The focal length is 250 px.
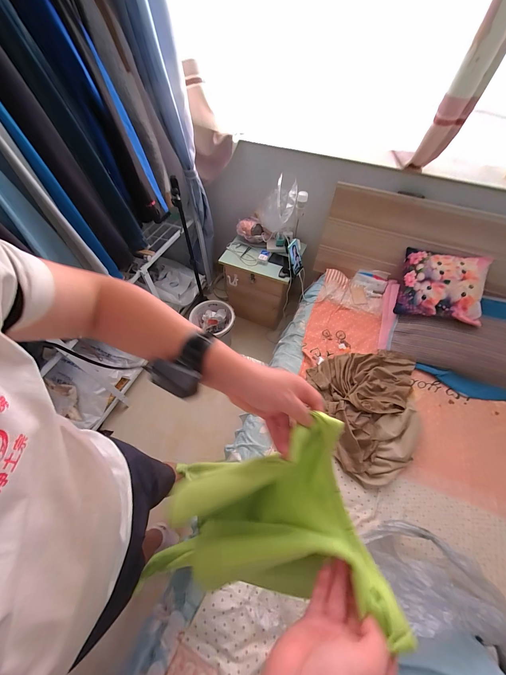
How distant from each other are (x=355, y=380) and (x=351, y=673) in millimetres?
894

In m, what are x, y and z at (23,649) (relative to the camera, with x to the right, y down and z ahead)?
(-0.186, 0.253, 0.205)

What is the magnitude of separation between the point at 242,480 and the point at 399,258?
136.2 centimetres

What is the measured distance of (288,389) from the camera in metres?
0.31

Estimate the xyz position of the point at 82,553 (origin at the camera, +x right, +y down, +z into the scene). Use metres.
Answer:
(-0.176, 0.223, 0.260)

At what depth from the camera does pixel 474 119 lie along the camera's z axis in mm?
846

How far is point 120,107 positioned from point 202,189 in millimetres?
618

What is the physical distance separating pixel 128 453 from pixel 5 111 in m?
0.83

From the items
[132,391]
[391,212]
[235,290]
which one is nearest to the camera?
[391,212]

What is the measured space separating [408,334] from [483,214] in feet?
1.93

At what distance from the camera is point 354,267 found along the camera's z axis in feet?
4.65

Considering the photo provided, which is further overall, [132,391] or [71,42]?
[132,391]

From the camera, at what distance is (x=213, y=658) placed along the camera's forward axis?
64.8cm

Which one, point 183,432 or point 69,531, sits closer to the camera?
point 69,531

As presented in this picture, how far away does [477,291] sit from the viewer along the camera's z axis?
1.02 meters

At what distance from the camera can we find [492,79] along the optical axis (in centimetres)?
74.9

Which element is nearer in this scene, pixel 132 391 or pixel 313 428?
pixel 313 428

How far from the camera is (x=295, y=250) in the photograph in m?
1.25

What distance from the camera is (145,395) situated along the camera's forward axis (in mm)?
1426

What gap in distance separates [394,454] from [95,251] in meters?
1.21

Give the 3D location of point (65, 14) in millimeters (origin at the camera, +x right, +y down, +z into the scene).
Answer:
(-423, -727, 568)

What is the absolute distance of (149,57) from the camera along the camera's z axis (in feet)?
2.31

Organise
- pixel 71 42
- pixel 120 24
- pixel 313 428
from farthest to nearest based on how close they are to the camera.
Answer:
pixel 120 24, pixel 71 42, pixel 313 428
